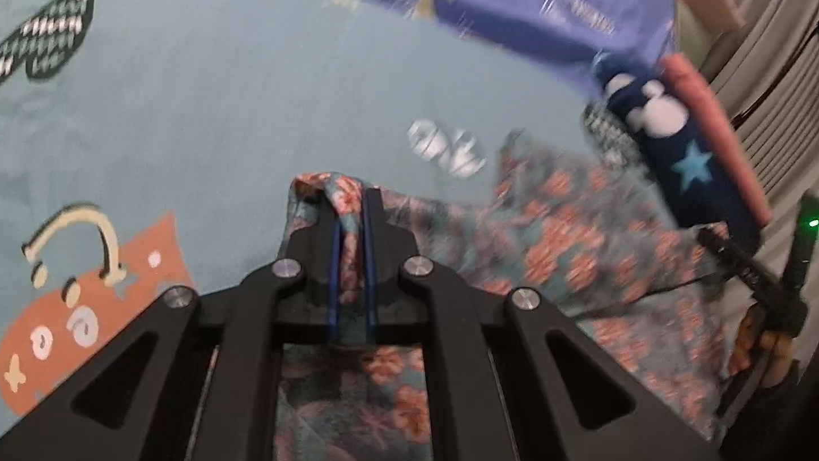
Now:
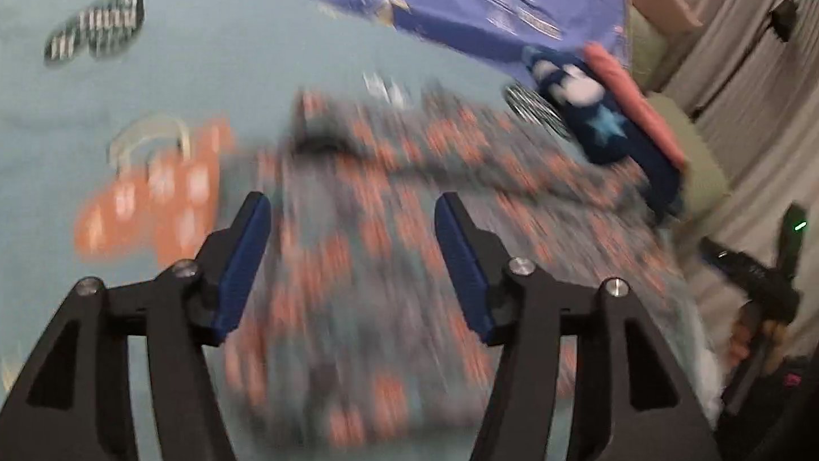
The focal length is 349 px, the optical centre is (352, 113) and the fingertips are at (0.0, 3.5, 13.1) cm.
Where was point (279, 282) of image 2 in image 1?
out of view
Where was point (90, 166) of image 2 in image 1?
[8, 265]
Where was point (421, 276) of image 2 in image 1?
out of view
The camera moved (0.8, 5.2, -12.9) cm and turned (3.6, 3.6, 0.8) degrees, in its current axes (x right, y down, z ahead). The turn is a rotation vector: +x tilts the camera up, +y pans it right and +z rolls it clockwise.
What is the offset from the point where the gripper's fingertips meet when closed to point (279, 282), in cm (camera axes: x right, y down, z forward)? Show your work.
In image 1: out of view, so can't triangulate
Depth by eye ≈ 15.7 cm
Right of the camera ≈ -3.6 cm
Down from the camera ≈ 8.4 cm
From the fingertips = (right, down, depth) − fingertips = (-3.6, 8.4, 15.7) − (0.0, 3.5, 13.1) = (-3.6, 4.9, 2.6) cm
Is that point where the fingertips would close? no
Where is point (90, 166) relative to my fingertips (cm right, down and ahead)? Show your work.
In image 1: (8, 265)
Lens distortion: too large to triangulate
Depth by eye ≈ 21.5 cm
Right of the camera ≈ -20.5 cm
Down from the camera ≈ 4.2 cm
From the fingertips = (right, down, depth) − fingertips = (-20.5, 4.2, 21.5) − (0.0, 3.5, 13.1) = (-20.5, 0.7, 8.4) cm
Is that point where the fingertips would close? no
